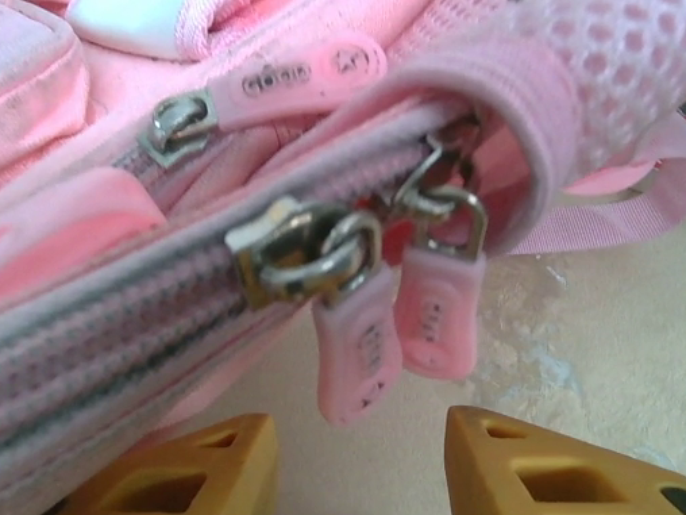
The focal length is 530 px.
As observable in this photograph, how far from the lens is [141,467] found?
74 mm

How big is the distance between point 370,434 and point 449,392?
0.111 feet

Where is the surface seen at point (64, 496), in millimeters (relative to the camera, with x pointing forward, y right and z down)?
(64, -33, 28)

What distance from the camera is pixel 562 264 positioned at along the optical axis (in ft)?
0.764

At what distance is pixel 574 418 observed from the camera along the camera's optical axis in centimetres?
19.5

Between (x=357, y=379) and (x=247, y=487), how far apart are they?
0.021m

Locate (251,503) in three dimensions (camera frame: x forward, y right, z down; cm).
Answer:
(7.7, -1.3, 3.5)

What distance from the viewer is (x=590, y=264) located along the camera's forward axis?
0.233m

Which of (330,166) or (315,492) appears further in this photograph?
(315,492)

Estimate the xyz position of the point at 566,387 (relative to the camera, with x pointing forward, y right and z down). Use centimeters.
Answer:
(20.2, 8.6, 5.0)

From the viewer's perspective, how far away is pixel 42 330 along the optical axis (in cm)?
5.1

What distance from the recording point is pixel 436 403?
0.199 meters

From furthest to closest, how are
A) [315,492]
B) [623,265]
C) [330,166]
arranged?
[623,265], [315,492], [330,166]

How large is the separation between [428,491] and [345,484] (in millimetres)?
29

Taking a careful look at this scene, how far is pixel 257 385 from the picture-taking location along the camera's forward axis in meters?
0.204

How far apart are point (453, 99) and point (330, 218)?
0.84 inches

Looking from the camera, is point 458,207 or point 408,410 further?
point 408,410

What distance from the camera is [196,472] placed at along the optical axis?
7.3cm

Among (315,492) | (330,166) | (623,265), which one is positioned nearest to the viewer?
(330,166)

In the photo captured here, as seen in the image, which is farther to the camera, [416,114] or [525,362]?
[525,362]

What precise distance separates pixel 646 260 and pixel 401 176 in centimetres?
21.3

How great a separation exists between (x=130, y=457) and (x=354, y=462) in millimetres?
125

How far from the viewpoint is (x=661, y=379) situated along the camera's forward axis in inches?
8.00
